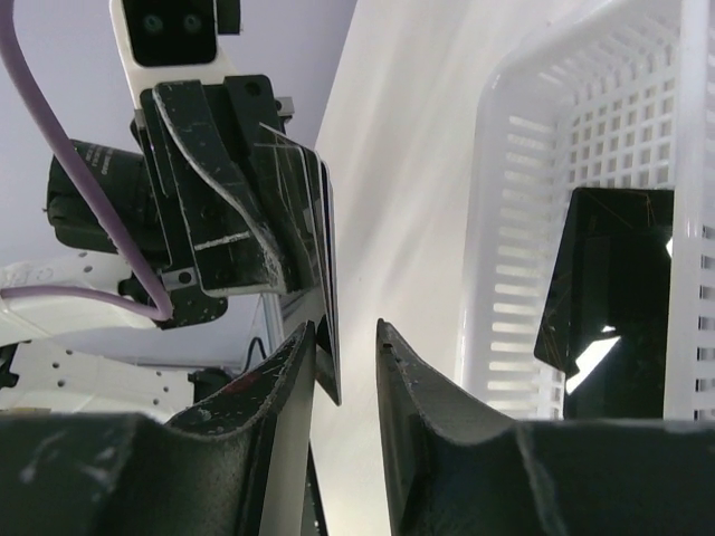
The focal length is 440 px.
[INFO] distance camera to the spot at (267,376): 94 mm.
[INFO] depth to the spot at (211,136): 179 mm.
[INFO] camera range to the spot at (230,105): 194 mm.
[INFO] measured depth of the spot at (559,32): 182 mm.
